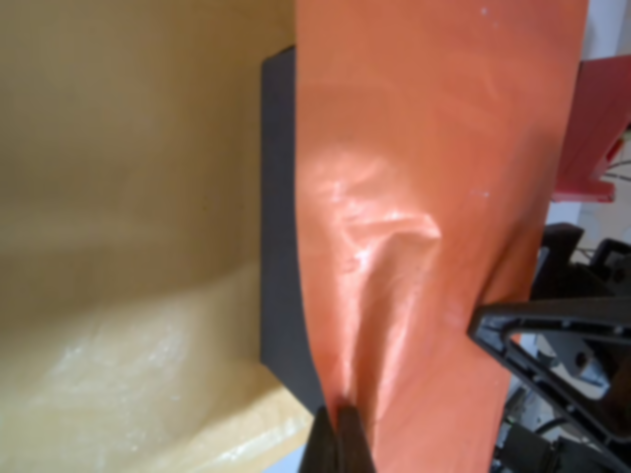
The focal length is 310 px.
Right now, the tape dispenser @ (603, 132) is 43.6cm from the gripper tips.
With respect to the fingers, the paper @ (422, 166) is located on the right.
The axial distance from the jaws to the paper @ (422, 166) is 1.8cm.
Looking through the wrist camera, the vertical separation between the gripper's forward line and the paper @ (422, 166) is 7.0cm up.
